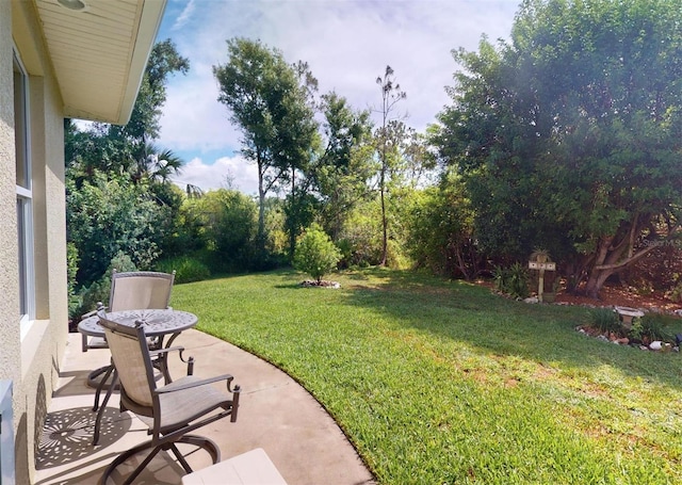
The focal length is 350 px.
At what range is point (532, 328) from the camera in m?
5.84

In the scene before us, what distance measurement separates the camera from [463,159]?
33.3 feet

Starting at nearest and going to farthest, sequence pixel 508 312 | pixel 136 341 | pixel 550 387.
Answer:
pixel 136 341, pixel 550 387, pixel 508 312

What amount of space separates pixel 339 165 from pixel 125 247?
9.40m

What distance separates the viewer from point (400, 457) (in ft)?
8.13

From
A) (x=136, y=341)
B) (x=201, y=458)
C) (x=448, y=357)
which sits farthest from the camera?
(x=448, y=357)

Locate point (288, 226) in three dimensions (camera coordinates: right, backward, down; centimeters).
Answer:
(-231, -1538, -70)

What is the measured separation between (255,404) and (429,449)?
1.53 metres

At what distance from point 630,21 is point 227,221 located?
41.6ft

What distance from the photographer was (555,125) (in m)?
8.42

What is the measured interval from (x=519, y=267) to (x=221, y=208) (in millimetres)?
10977

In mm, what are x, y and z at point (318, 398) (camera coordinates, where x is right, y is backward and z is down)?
(-214, -3289, 1456)

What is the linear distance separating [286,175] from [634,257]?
40.0 feet

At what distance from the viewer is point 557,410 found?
319 cm

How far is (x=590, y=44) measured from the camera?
288 inches

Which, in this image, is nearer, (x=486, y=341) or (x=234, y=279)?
(x=486, y=341)

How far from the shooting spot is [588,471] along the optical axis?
2369 mm

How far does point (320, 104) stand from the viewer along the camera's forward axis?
1569 centimetres

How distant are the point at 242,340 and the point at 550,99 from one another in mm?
8581

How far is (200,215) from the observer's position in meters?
13.8

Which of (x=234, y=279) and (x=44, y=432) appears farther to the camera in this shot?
(x=234, y=279)

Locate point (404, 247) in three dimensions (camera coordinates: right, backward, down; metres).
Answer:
(2.48, -13.77, 0.21)

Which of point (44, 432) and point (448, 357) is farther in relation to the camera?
point (448, 357)
